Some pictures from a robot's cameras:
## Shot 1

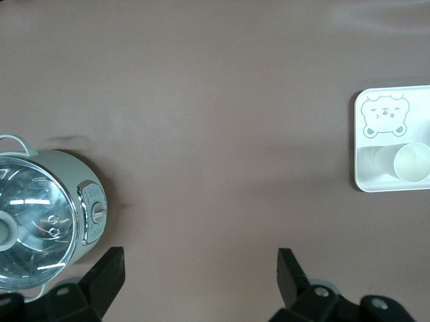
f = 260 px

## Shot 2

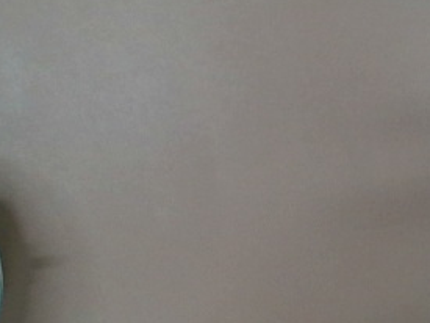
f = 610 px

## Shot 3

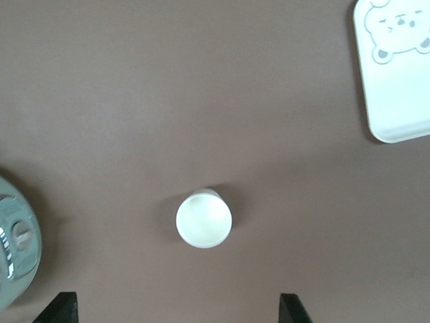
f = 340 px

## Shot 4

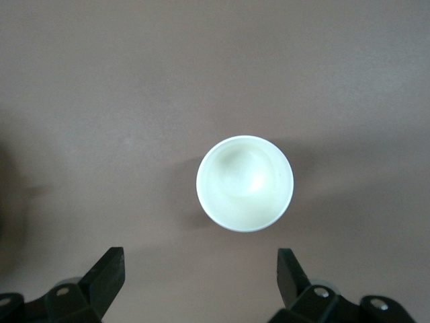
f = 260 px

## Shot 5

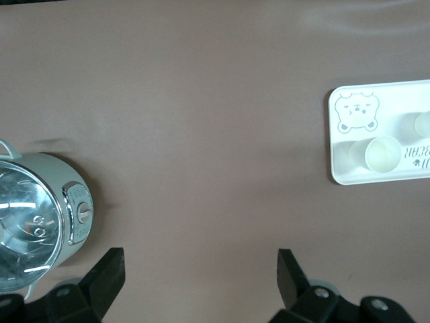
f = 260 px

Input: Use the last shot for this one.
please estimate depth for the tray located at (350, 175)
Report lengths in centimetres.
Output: approx. 59.7 cm
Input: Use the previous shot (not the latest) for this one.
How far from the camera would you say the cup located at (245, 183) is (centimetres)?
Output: approx. 28.4 cm
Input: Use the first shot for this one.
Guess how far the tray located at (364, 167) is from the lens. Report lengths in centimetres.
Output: approx. 56.3 cm
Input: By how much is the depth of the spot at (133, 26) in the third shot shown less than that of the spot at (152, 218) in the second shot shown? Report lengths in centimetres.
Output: 8.9 cm
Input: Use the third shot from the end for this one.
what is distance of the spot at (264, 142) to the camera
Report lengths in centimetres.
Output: approx. 54.1 cm
